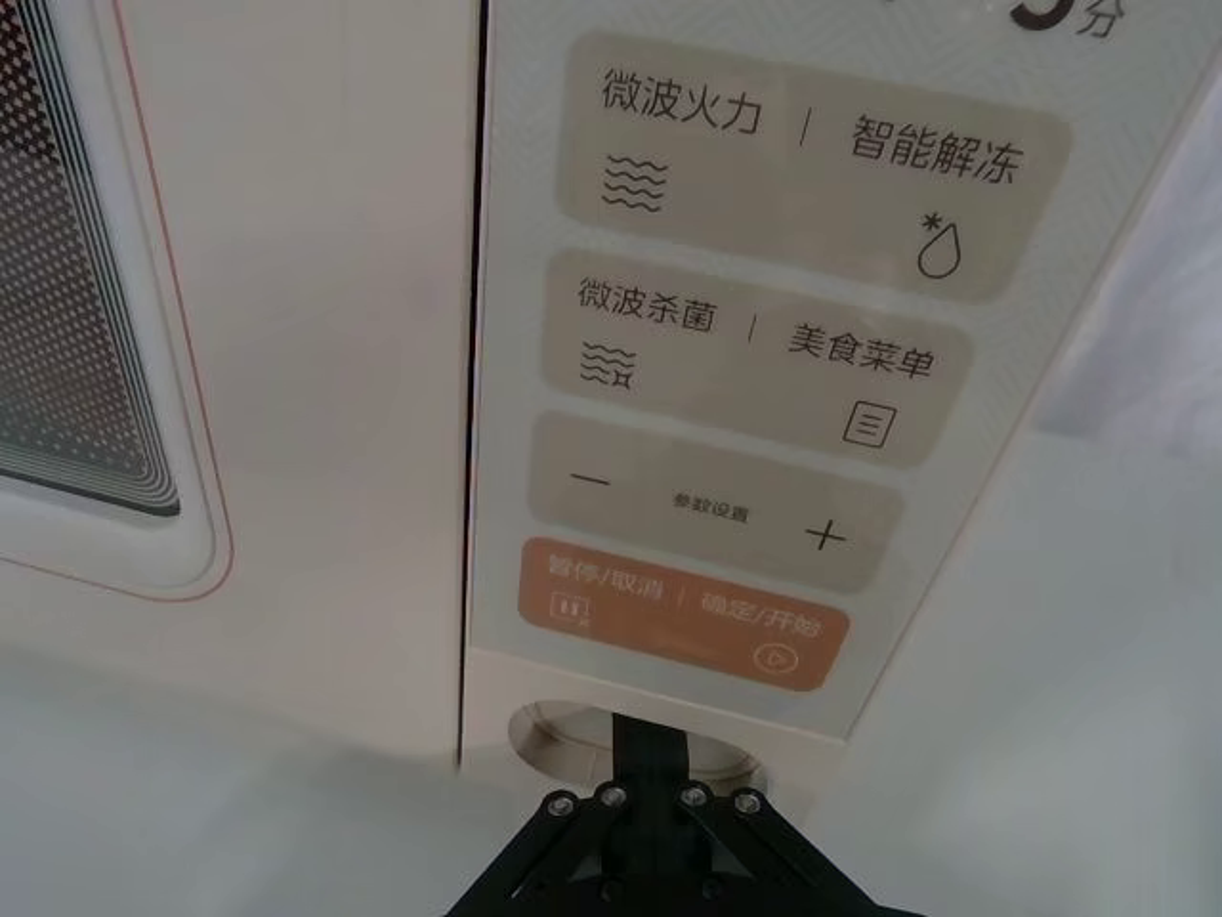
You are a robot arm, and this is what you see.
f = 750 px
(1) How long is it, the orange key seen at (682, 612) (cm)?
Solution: 5.9 centimetres.
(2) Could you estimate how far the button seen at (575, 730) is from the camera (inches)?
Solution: 7.0 inches.
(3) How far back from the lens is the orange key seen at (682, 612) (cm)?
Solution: 13.6 centimetres.
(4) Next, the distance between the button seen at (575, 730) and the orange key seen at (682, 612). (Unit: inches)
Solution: 2.3 inches.
